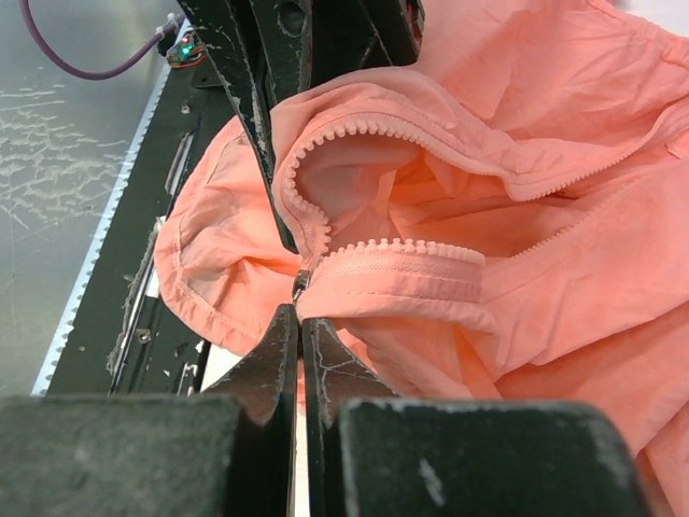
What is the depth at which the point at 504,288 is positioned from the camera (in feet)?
0.84

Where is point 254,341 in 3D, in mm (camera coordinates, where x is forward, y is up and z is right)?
(315, -57, -62)

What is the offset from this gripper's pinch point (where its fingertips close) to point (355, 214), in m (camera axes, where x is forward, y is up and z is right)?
(0.014, 0.032, 0.018)

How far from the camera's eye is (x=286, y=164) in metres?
0.15

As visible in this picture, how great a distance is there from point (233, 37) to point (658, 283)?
0.689 feet

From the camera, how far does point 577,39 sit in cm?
31.7

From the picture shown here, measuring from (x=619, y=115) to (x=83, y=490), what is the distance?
37.7 cm

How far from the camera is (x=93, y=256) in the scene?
374 millimetres

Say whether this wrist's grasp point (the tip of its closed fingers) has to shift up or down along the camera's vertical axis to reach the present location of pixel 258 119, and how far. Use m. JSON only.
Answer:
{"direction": "up", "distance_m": 0.064}

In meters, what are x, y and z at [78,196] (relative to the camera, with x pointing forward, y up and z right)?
(0.410, 0.057, -0.246)

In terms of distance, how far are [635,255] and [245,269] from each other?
227 millimetres

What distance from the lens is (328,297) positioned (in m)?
0.13

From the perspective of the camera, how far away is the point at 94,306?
34.9 centimetres

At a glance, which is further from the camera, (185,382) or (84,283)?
(84,283)

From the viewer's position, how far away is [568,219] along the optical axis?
0.29 m

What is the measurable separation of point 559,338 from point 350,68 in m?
0.16

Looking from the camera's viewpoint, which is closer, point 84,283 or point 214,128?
point 84,283

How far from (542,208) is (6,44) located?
0.67 metres

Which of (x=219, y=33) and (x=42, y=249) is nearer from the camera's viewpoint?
(x=219, y=33)

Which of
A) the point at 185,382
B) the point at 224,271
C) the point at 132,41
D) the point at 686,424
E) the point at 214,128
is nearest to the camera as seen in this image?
the point at 686,424

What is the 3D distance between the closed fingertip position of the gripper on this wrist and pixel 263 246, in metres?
0.21

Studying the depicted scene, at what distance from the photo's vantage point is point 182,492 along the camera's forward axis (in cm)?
2.9

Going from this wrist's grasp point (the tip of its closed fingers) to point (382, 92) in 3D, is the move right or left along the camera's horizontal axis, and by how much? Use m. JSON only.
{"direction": "right", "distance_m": 0.026}

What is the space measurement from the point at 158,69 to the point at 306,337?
47.6 cm

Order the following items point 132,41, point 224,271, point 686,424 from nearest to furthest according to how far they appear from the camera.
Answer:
point 686,424 < point 224,271 < point 132,41

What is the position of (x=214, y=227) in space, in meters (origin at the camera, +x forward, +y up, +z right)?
(0.363, 0.024, -0.103)

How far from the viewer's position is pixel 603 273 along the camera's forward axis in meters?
0.24
